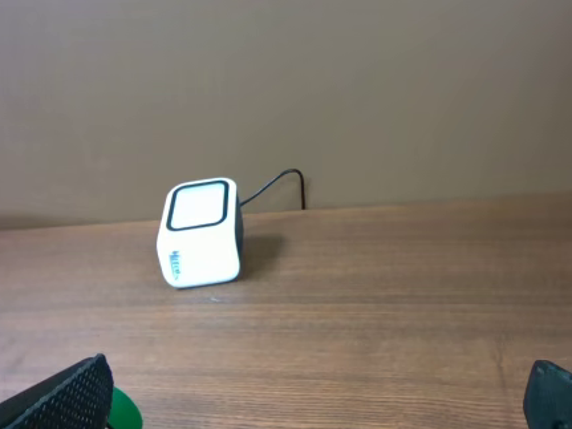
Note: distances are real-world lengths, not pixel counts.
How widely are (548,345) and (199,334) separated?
1.005 feet

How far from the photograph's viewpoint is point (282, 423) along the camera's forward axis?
0.307 meters

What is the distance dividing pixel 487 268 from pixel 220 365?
0.919 ft

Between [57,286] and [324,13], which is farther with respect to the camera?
[57,286]

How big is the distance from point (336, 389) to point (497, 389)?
0.117m

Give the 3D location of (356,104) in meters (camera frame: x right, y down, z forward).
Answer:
(0.093, -0.144, 0.559)

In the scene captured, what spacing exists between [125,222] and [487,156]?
22.19 inches

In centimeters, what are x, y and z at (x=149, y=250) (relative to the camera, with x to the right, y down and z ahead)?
(-18.8, 5.0, 61.2)

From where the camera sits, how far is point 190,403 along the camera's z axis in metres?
0.340

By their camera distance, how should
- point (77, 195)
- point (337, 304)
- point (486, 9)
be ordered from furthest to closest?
point (77, 195) → point (486, 9) → point (337, 304)

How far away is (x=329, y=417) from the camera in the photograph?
0.993 ft

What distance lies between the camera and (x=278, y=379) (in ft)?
1.135

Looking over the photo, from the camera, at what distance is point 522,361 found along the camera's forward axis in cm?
31.3

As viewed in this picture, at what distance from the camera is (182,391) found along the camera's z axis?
1.161ft

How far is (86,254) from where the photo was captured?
0.636 meters

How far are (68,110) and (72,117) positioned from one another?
10mm

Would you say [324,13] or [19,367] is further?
[324,13]

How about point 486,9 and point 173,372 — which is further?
point 486,9

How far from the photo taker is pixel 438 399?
298 mm

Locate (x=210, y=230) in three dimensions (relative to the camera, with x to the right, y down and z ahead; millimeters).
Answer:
(-82, 18, 485)

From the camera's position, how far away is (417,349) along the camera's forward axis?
345mm

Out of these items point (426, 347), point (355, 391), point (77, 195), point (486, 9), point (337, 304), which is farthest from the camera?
point (77, 195)

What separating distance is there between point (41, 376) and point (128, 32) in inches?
16.81
